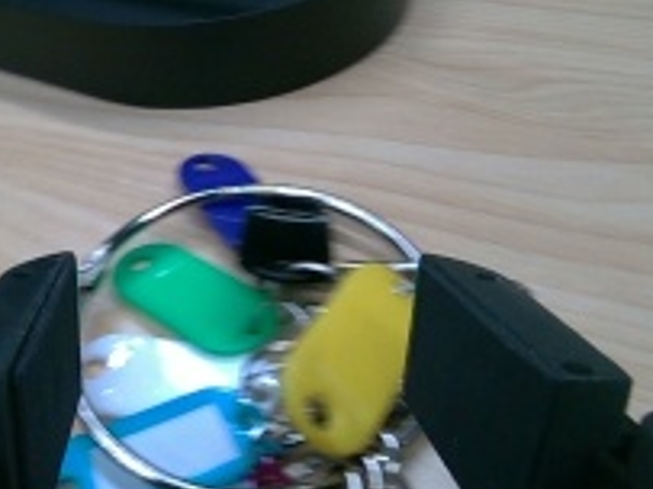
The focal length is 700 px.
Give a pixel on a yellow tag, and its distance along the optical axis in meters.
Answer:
[345,358], 0.130 meters

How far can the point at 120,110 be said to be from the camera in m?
0.228

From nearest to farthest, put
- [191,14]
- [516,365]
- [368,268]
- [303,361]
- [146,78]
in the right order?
[516,365] < [303,361] < [368,268] < [146,78] < [191,14]

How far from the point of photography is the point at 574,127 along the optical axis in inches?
8.59

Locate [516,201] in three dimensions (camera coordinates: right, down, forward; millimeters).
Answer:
(48, -11, 196)

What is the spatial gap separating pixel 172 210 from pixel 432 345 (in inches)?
3.88

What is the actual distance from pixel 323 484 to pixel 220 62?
13.8 cm

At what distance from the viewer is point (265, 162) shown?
0.207 meters

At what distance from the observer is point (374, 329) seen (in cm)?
13.9

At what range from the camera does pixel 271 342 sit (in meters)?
0.152

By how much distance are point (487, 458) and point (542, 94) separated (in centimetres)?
16.8

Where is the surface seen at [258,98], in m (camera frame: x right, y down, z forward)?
(-0.022, -0.047, 0.229)

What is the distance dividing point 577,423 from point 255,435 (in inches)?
2.89

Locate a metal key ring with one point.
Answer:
(249, 188)

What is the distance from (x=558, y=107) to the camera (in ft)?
0.739

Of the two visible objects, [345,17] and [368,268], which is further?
[345,17]

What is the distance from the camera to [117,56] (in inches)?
8.53

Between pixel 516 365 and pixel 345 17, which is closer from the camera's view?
pixel 516 365

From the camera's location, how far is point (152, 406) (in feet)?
0.464
